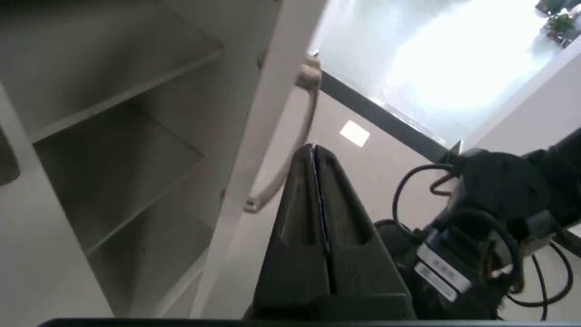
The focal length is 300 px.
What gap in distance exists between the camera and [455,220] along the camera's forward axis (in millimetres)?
261
